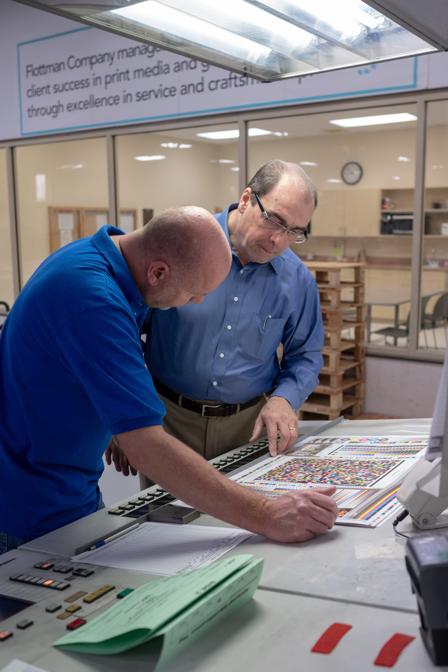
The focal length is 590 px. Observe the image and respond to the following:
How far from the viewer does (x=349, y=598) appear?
3.19 ft

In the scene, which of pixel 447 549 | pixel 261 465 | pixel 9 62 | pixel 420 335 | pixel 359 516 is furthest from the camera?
pixel 9 62

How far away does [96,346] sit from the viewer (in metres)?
1.15

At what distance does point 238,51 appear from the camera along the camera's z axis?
5.14 feet

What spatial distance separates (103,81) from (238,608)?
5787mm

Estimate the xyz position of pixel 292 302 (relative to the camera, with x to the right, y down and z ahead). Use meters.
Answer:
(0.25, -0.12, 2.14)

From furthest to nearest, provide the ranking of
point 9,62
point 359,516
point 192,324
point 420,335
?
1. point 9,62
2. point 420,335
3. point 192,324
4. point 359,516

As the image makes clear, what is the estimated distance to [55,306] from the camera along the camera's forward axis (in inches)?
47.2

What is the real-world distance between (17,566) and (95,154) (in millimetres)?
5941

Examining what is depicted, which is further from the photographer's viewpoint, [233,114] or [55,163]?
[55,163]

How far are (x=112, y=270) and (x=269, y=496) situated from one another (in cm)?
65

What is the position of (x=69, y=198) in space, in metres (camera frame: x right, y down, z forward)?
(-1.85, -1.65, 7.02)

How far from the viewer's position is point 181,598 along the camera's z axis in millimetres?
852

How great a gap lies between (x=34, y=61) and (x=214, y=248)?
603cm

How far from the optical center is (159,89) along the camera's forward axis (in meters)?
5.40

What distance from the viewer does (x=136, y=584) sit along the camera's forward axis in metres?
1.06

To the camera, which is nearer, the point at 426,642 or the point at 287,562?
the point at 426,642

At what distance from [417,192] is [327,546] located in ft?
12.9

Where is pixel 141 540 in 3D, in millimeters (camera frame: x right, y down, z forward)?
(-175, 437, 1254)

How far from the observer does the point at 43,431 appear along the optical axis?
130cm

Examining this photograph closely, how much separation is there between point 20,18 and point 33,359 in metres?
6.43

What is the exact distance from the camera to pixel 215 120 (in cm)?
523
